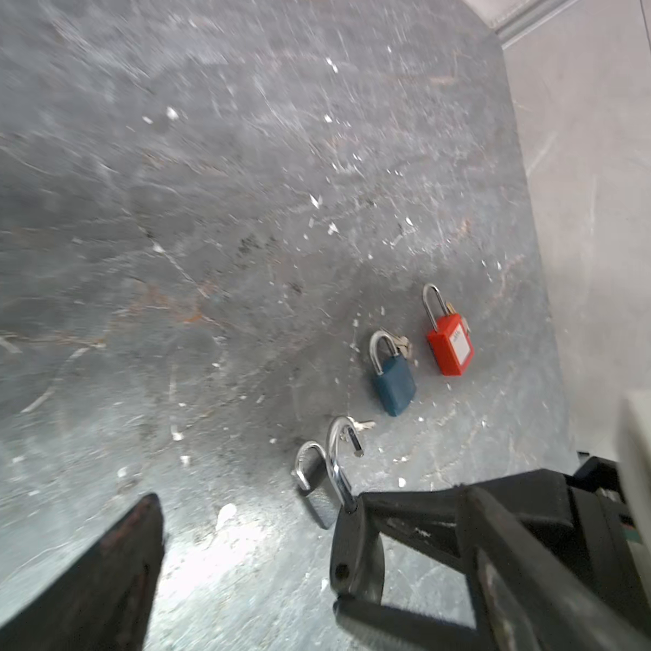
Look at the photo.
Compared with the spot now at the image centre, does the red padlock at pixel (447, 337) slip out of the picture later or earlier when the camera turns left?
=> earlier
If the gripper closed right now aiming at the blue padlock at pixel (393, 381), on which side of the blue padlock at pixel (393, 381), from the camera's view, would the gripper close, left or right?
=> left
